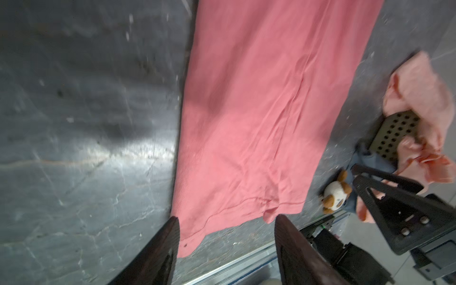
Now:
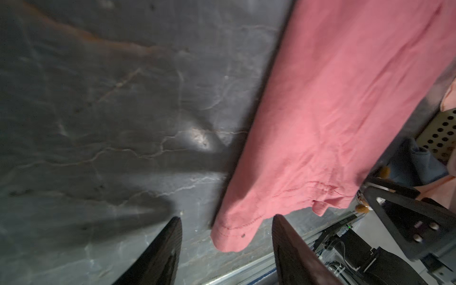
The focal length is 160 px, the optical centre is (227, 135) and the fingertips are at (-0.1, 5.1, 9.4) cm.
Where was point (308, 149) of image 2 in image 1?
[234, 178]
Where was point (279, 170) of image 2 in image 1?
[210, 196]
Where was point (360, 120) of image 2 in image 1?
[275, 150]
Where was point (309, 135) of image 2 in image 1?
[229, 170]
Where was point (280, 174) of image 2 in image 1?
[211, 199]
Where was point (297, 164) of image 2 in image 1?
[228, 189]
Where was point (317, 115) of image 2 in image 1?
[230, 157]
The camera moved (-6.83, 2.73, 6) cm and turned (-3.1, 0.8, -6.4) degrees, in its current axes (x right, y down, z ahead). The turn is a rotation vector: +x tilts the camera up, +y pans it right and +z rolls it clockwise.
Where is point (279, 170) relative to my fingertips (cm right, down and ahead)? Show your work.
In image 1: (210, 196)
Lens distortion: small
With the camera's turn undone = (210, 196) rotated by (3.1, -0.8, 6.4) degrees = (202, 184)
Parallax in x = 202 - 279 = -77 px
Pixels from centre = 202 - 227 = -25 px
Depth = (focal length * move right - pixels from centre * move ahead) / parallax = (160 * (-6.83) - (-25) * 6) / (-77) = (-1092.8 - (-150)) / (-77) = -942.8 / (-77) = 12.2 cm
Right of the camera: about 3.9 cm
Down from the camera: about 2.5 cm
From the fingertips = (right, down, depth) - fingertips = (3.9, 2.5, 12.2) - (-0.1, 5.1, 9.4) = (4.0, -2.6, 2.8) cm
Between the fingers? no
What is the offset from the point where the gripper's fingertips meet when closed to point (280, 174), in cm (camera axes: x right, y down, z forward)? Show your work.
In image 1: (211, 199)
Lens distortion: small
With the camera's turn undone = (211, 199) rotated by (3.1, -0.8, 6.4) degrees = (203, 187)
Parallax in x = 203 - 280 = -77 px
Pixels from centre = 203 - 227 = -24 px
Depth = (focal length * move right - pixels from centre * move ahead) / parallax = (160 * (-6.83) - (-24) * 6) / (-77) = (-1092.8 - (-144)) / (-77) = -948.8 / (-77) = 12.3 cm
Right of the camera: about 4.1 cm
Down from the camera: about 2.8 cm
From the fingertips = (right, down, depth) - fingertips = (4.1, 2.8, 12.3) - (-0.1, 5.1, 9.4) = (4.2, -2.3, 2.9) cm
Between the fingers? no
